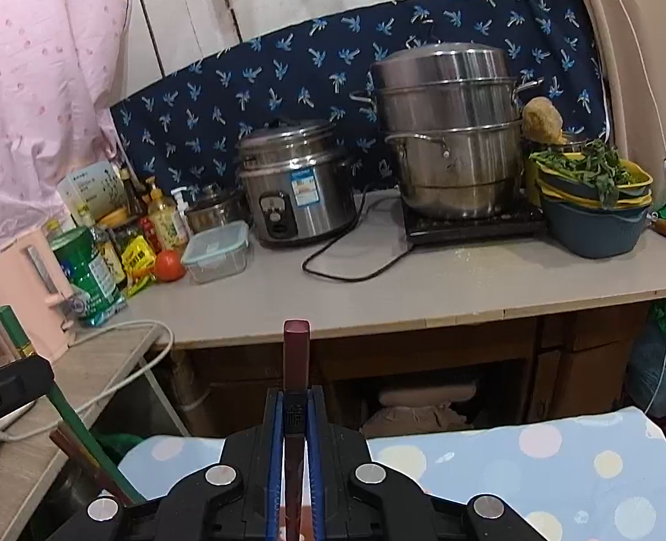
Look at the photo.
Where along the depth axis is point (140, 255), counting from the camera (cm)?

Approximately 89.2 centimetres.

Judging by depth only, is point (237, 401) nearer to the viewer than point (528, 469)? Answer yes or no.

No.

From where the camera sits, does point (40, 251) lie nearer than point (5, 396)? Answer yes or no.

No.

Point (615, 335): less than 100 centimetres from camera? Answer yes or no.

Yes.

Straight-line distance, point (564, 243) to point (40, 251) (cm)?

Approximately 94.9 centimetres.

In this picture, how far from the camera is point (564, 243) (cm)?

Approximately 60.7 centimetres.

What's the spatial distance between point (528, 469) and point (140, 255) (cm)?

Approximately 93.7 centimetres.

